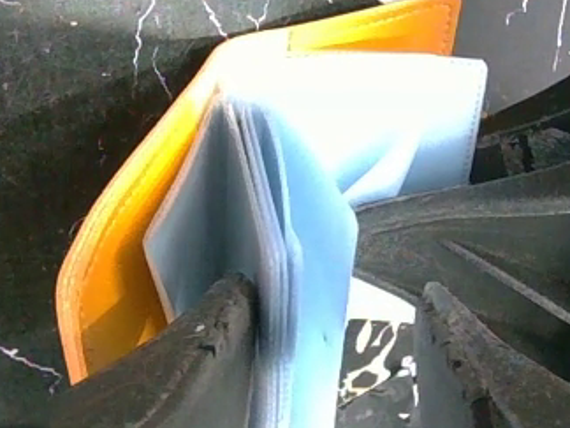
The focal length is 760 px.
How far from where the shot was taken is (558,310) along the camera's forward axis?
186 mm

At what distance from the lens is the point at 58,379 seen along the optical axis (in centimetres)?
20.3

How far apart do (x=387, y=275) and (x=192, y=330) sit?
9.7 cm

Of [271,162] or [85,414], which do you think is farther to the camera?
[271,162]

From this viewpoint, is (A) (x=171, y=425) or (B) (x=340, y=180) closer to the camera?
(A) (x=171, y=425)

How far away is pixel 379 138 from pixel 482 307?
5.3 cm

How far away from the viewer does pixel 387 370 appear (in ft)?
1.04

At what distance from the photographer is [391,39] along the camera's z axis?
0.675 ft

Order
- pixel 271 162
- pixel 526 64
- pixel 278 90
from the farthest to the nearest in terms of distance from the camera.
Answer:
1. pixel 526 64
2. pixel 278 90
3. pixel 271 162

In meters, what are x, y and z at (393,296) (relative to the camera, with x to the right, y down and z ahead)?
(0.030, 0.022, 0.205)

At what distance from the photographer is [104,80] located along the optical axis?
16.4cm

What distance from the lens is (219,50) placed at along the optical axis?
17.7cm

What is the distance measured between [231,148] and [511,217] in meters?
0.07

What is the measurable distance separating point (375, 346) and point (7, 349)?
151 millimetres

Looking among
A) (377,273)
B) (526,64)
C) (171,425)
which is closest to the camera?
(171,425)

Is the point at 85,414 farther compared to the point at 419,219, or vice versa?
the point at 419,219

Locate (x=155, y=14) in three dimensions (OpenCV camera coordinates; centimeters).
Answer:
(-2.7, -4.2, 16.3)

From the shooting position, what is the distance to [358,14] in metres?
0.20

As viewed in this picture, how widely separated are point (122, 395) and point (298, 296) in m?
0.06

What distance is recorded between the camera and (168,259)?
0.551 feet

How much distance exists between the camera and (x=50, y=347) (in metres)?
0.20

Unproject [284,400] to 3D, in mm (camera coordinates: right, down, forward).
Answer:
(0, 36, 147)
